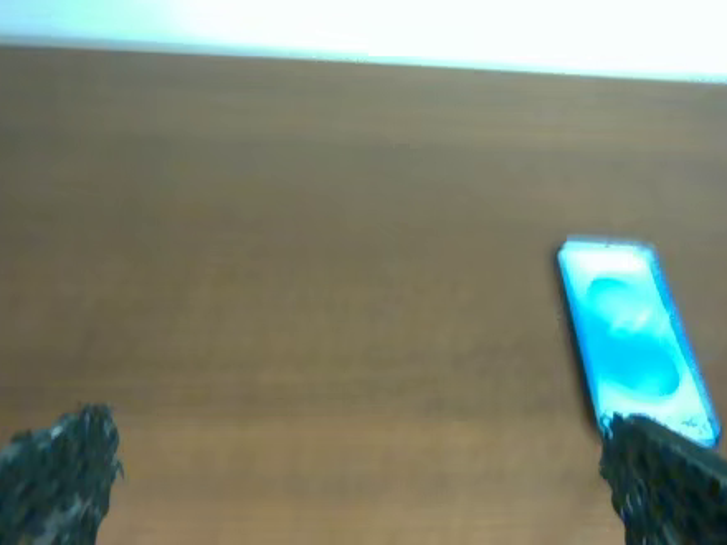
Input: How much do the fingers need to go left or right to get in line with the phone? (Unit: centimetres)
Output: 18.3 right
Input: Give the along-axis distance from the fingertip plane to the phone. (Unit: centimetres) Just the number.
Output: 22.9
